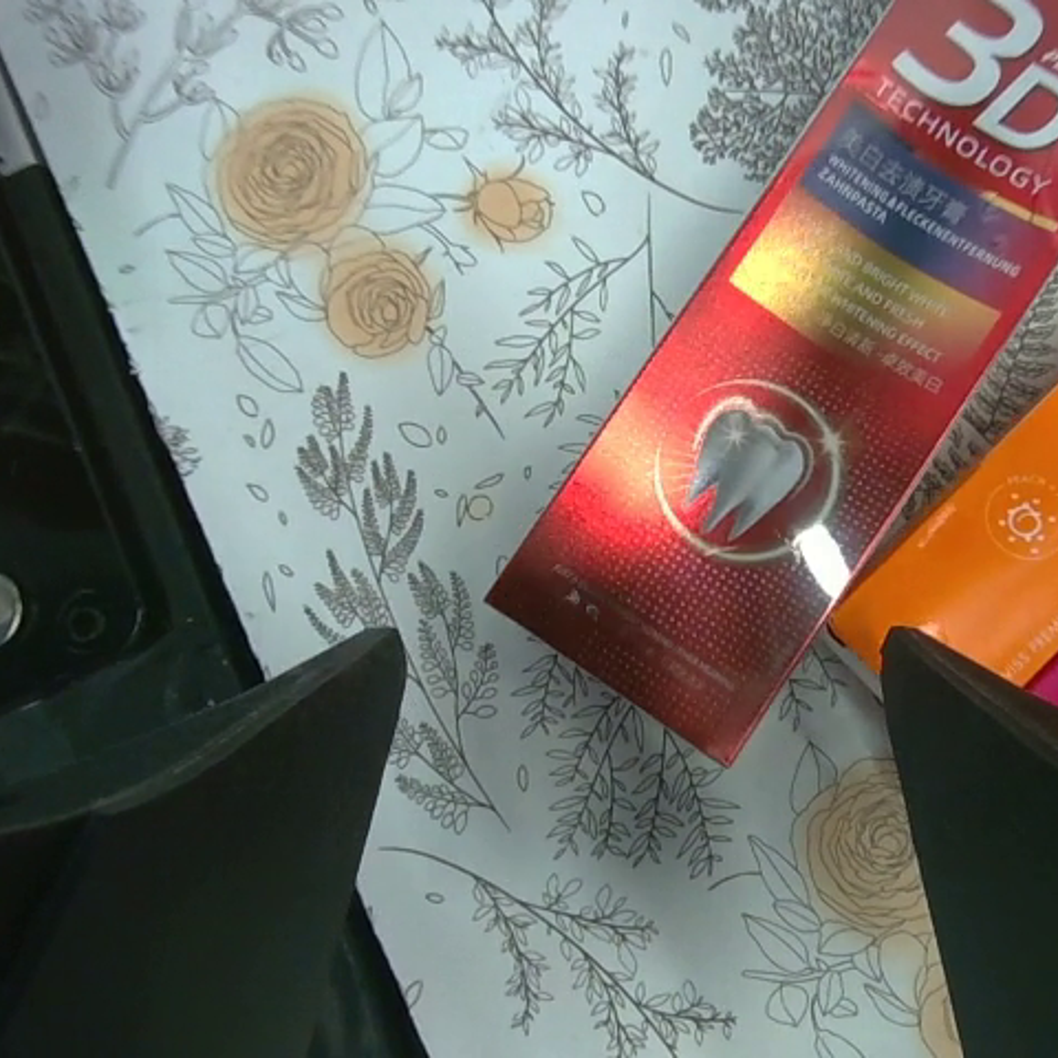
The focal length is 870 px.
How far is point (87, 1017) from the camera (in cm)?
6.8
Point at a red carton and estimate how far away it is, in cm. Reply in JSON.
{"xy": [757, 461], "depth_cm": 16.1}
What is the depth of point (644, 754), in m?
0.20
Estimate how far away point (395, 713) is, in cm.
14.7
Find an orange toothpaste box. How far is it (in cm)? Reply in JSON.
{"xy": [1054, 523], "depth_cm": 16.4}
